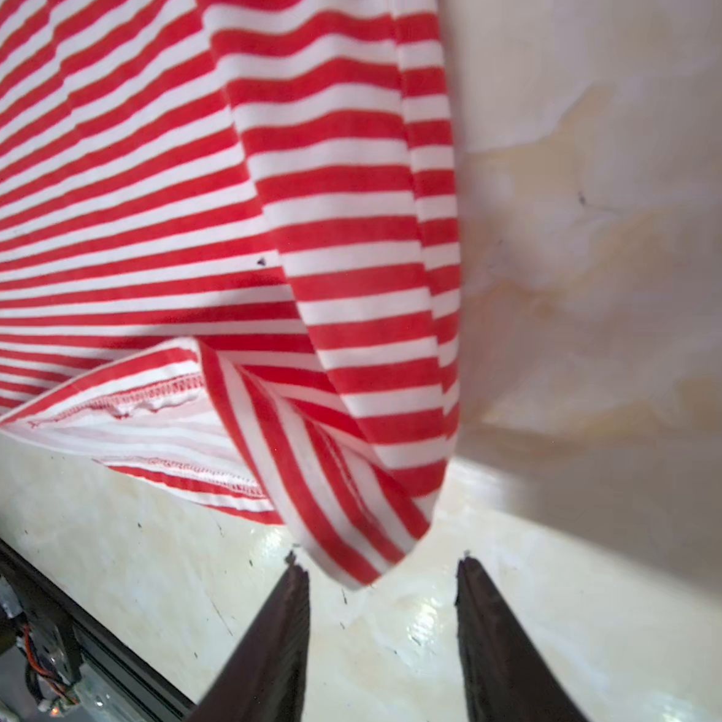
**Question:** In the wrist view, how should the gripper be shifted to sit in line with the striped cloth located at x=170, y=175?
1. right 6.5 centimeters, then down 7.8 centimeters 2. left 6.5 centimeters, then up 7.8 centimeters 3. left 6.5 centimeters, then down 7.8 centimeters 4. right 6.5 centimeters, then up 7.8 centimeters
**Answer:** 2

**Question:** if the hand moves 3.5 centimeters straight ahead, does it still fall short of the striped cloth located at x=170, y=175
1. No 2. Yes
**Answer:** 2

